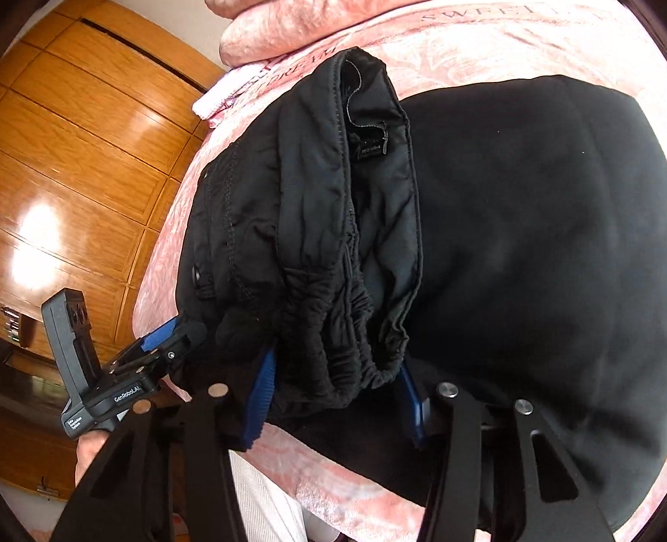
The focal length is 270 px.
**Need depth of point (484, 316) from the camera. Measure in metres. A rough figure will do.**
Close to 0.10 m.

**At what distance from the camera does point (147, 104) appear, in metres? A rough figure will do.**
Maybe 1.25 m.

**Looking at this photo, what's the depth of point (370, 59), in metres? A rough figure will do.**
Approximately 0.10 m.

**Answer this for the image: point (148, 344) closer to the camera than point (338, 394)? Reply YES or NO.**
NO

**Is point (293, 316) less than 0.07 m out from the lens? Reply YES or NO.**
NO

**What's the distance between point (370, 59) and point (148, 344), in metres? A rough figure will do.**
Roughly 0.31 m.

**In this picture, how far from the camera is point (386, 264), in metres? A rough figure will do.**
Around 0.11 m.

